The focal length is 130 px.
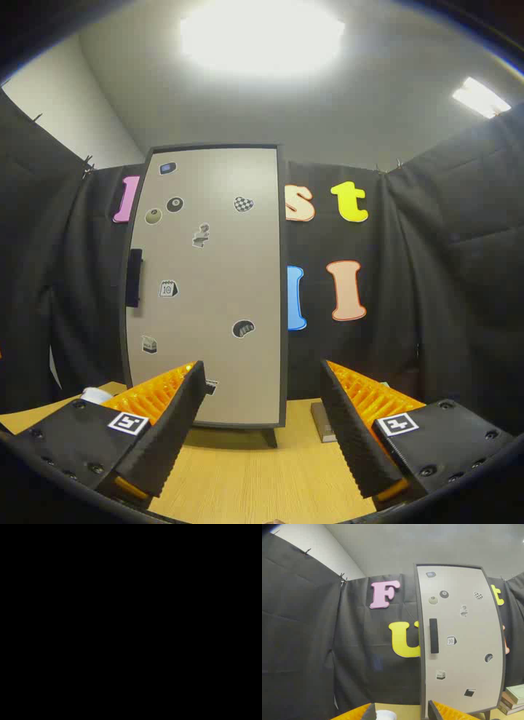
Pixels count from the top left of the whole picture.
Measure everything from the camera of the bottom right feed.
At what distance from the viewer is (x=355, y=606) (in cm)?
126.4

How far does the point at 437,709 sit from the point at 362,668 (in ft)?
3.34

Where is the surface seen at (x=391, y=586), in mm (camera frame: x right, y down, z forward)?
(-24, -427, 1302)

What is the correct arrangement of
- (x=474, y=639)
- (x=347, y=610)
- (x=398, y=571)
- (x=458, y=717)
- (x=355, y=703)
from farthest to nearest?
(x=398, y=571), (x=347, y=610), (x=355, y=703), (x=474, y=639), (x=458, y=717)

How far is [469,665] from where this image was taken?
409 millimetres

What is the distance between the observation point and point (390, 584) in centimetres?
131.2

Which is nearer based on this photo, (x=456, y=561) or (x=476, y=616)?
(x=476, y=616)

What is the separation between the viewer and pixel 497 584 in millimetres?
1068

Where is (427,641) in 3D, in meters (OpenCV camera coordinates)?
(0.137, 0.088, 0.488)

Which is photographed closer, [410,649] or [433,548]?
[410,649]

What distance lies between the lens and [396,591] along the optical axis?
1275 millimetres

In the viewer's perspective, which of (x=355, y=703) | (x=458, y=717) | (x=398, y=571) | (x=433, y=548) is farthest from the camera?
(x=398, y=571)

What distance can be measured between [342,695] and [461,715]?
120.9cm

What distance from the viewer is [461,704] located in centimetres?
35.9

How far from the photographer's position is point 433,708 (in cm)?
10.4

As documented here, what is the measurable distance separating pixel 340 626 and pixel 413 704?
104.8cm

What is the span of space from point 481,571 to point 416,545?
2.12 m

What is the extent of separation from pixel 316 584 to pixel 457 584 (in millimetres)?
1188

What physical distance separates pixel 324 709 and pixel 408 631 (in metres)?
1.07

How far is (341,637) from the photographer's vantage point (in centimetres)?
113.1

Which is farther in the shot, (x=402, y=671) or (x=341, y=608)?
(x=341, y=608)

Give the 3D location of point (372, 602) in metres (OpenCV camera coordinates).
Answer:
(-0.206, -0.220, 1.251)

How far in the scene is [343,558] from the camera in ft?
7.29
